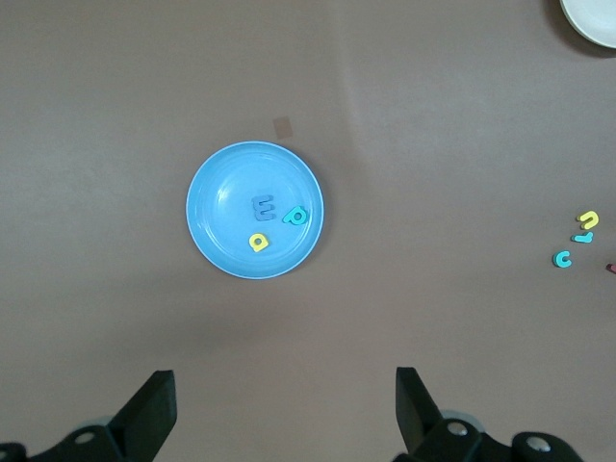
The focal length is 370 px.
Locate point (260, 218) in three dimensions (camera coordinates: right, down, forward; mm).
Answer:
(-75, -24, 555)

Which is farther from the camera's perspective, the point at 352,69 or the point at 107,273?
the point at 107,273

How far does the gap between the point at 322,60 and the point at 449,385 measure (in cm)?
53.3

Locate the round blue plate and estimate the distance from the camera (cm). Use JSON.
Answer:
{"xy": [217, 192], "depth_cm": 55.1}

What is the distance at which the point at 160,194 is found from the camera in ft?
1.832

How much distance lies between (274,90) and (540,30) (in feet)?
1.271

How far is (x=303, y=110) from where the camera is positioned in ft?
1.779

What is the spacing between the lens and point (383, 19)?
0.526 m

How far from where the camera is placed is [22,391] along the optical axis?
0.599 metres

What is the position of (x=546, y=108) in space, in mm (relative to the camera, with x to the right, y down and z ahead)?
(342, -185, 538)

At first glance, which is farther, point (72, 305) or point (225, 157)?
point (72, 305)

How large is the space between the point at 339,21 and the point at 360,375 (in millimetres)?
531

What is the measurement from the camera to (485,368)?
585 millimetres

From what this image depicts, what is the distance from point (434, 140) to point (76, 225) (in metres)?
0.554

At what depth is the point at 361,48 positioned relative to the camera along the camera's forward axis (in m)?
0.531

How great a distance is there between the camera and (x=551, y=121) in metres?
0.540

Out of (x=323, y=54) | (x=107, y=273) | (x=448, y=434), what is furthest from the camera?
(x=107, y=273)

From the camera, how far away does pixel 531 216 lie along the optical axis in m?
0.556
